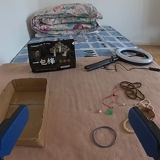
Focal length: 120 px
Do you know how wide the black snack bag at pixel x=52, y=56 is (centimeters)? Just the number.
15.2
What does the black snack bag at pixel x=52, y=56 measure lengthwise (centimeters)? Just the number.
23.7
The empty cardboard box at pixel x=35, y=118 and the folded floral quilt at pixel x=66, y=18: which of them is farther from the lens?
folded floral quilt
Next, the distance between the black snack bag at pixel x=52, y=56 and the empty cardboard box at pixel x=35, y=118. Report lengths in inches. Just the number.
12.7
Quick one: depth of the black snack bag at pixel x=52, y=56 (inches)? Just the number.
23.0
